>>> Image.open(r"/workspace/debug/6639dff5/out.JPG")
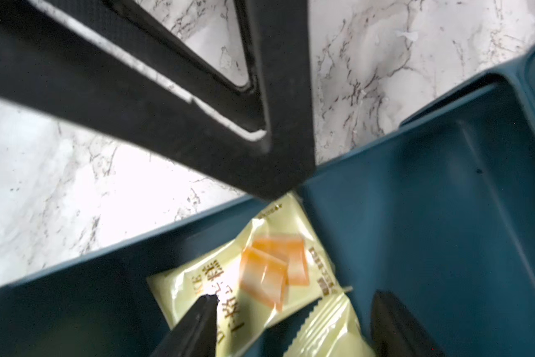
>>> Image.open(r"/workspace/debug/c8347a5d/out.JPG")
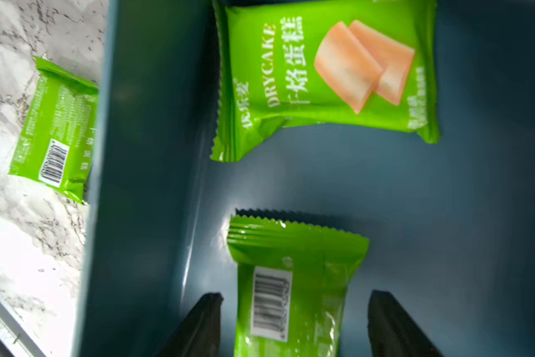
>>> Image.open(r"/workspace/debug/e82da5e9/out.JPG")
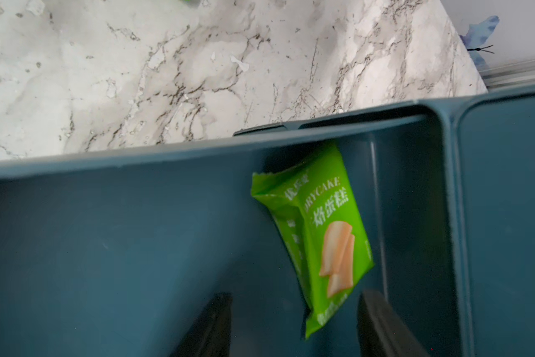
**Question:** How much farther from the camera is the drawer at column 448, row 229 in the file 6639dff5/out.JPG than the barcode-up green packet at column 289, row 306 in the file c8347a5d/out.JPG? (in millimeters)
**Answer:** 47 mm.

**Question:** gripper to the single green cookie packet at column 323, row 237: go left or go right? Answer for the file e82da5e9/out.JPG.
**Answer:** Right.

